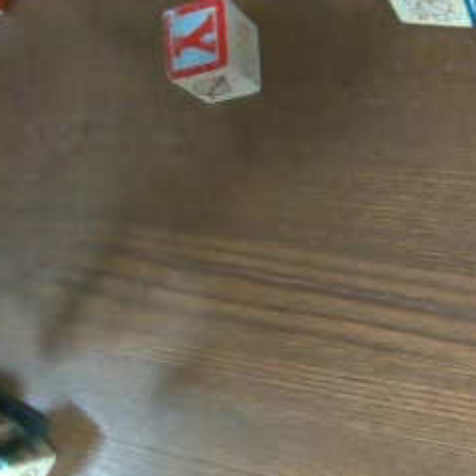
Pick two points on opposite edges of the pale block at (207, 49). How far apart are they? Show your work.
True size: about 4.0 cm
Edges: (165, 53), (257, 46)
Size in the image = sqrt((257 - 165)^2 + (53 - 46)^2) = 92 px
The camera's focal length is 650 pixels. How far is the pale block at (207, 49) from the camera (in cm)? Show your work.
Depth = focal length * true size / size in the image = 650 * 4.0 / 92 = 28.3 cm
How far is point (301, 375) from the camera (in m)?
0.292
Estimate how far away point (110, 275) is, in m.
0.326
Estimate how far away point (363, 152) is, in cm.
28.3
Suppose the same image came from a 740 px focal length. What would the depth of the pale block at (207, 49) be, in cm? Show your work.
Depth = focal length * true size / size in the image = 740 * 4.0 / 92 = 32.2 cm
